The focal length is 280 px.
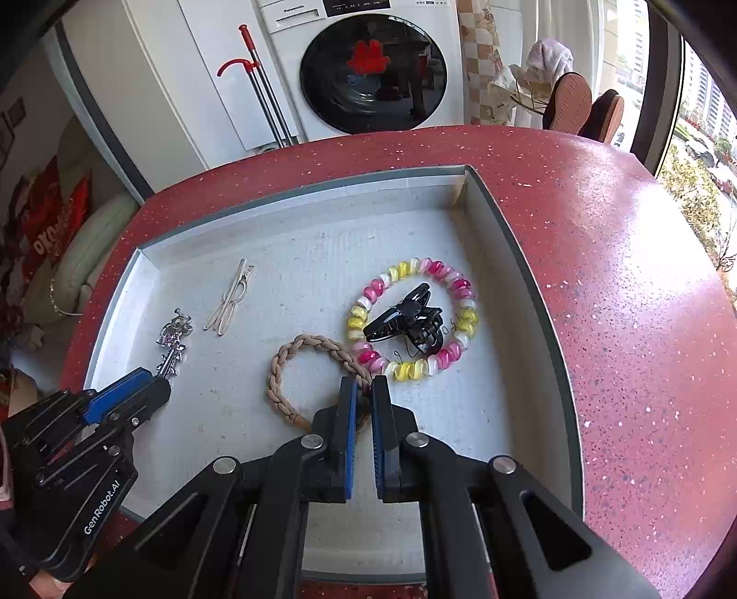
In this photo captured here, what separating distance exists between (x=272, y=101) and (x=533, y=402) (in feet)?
2.978

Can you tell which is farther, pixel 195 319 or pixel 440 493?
pixel 195 319

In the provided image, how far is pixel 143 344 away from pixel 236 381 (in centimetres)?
11.5

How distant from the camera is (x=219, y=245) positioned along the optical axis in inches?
8.15

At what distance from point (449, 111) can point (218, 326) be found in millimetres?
1095

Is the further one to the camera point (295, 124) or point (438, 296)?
point (295, 124)

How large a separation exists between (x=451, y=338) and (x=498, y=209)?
0.076 m

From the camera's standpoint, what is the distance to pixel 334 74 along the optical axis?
702 millimetres

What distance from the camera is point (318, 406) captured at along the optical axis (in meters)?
0.133

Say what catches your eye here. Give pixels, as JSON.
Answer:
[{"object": "braided tan bracelet", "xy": [318, 364]}, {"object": "pink-yellow beaded bracelet", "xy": [415, 369]}]

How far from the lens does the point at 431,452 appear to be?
6.7 cm

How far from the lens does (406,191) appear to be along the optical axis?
0.587 feet

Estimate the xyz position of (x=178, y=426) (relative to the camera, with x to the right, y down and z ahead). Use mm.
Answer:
(-115, 70, 141)

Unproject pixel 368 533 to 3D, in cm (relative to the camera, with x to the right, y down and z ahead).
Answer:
(0.3, 9.8, 9.9)

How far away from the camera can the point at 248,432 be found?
133mm

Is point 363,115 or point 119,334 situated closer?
point 119,334

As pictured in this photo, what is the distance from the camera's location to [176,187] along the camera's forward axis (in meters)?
0.335

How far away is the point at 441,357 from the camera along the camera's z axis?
0.129 meters
